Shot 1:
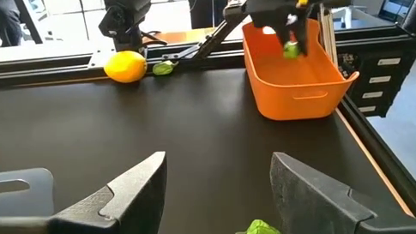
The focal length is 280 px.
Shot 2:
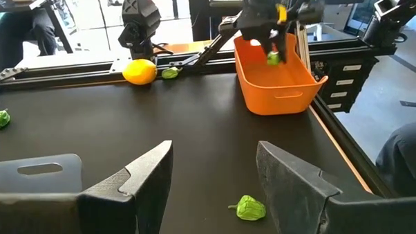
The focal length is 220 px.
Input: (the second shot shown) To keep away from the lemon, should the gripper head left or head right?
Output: right
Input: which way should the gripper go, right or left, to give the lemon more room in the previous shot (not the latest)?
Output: right
